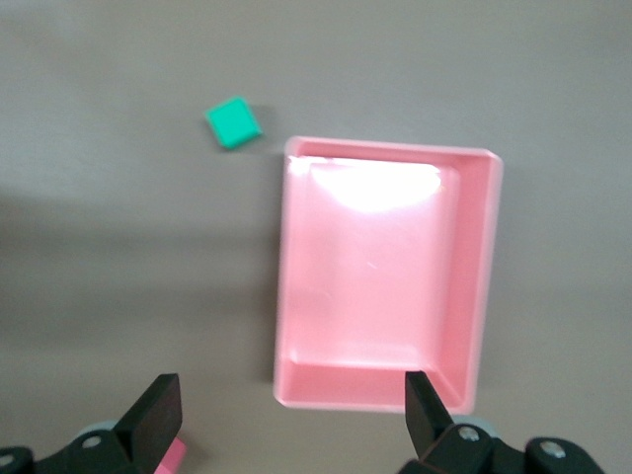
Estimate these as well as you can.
(1) Hey, is the pink tray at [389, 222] within 20 cm of your fingertips right now? Write 1 for yes and 0 for no.
Solution: 0
